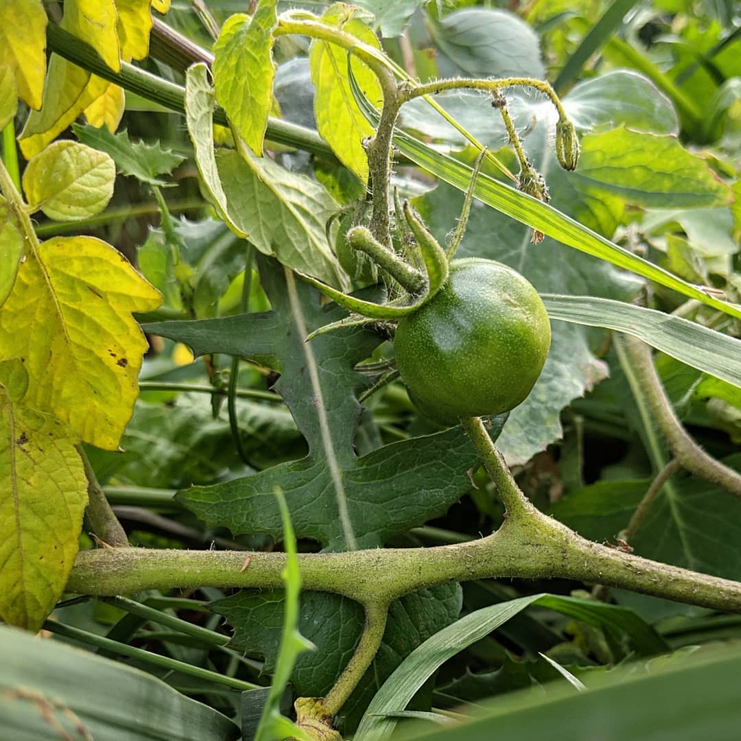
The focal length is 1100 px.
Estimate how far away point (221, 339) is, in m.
0.29
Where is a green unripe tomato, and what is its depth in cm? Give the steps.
Location: (474, 342)
Edges: (424, 412), (523, 277)
Apparent span = √((523 - 424)² + (412 - 277)²) = 167 px
Actual span ≈ 3.6 cm
Distance = focal length × actual span / apparent span = 1100 × 3.6 / 167 = 23.7 cm
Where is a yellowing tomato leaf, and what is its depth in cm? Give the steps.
Location: (340, 94)
Edges: (337, 9), (363, 182)
Apparent span = √((363 - 337)² + (182 - 9)²) = 175 px
Actual span ≈ 4.5 cm
Distance = focal length × actual span / apparent span = 1100 × 4.5 / 175 = 28.3 cm
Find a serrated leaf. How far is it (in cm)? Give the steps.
Location: (327, 442)
Edges: (239, 318), (398, 531)
Apparent span = √((398 - 239)² + (531 - 318)²) = 266 px
Actual span ≈ 6.8 cm
Distance = focal length × actual span / apparent span = 1100 × 6.8 / 266 = 28.1 cm
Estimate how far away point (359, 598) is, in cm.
25.2
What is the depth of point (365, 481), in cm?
28.1
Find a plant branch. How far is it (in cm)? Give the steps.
Location: (359, 656)
Edges: (331, 713), (385, 602)
Apparent span = √((385 - 331)² + (713 - 602)²) = 123 px
Actual span ≈ 2.8 cm
Distance = focal length × actual span / apparent span = 1100 × 2.8 / 123 = 25.0 cm
